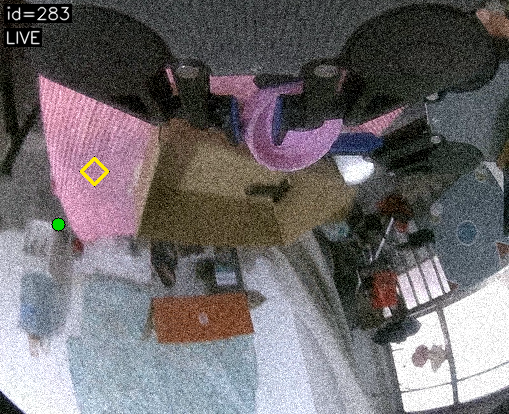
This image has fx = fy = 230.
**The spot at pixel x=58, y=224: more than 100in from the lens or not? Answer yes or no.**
No.

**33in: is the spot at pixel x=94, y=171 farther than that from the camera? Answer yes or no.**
No.

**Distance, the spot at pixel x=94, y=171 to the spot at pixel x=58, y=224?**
50.9in.

